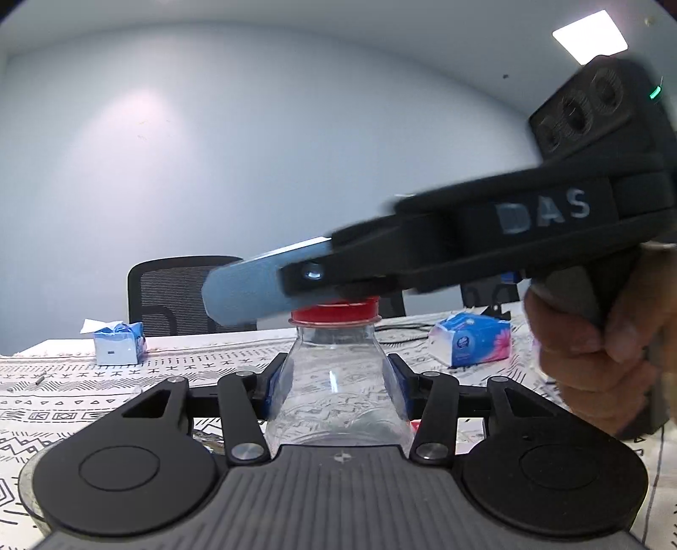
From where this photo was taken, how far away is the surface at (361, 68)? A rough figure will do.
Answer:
~205 centimetres
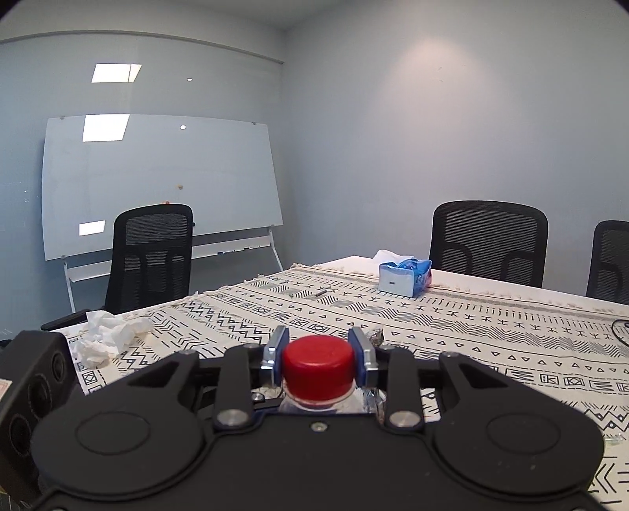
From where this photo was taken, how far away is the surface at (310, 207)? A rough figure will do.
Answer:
~241 centimetres
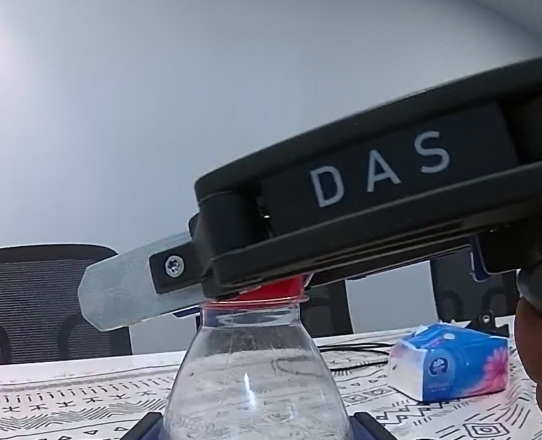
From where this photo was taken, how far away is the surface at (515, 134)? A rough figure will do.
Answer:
~7 centimetres
